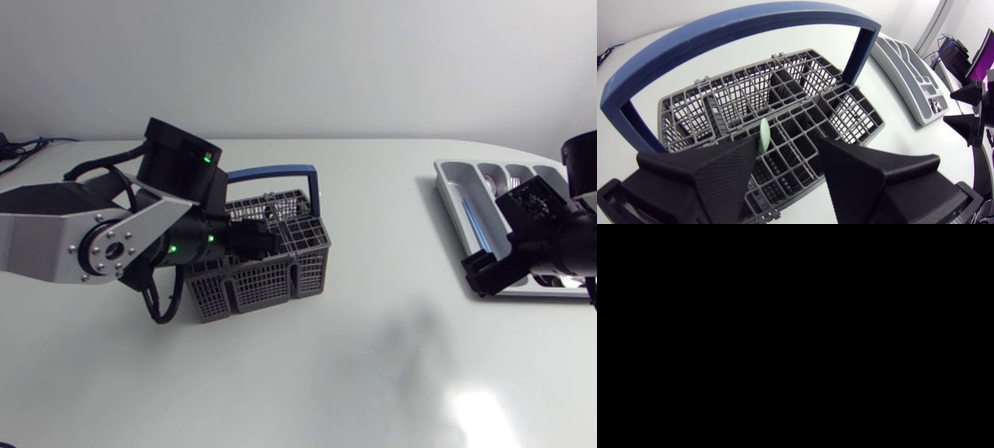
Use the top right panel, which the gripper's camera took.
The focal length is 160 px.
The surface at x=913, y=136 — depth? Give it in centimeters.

Looks like 32.2 centimeters.

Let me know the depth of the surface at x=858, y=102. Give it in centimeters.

17.4 centimeters from the camera.

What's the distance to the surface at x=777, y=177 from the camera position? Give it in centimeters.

11.5 centimeters from the camera.

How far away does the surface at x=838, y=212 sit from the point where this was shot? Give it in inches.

Maybe 3.0 inches.

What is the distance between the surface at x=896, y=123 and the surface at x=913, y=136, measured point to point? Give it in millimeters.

About 63 millimeters, straight-line.

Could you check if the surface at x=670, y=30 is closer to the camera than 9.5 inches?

No

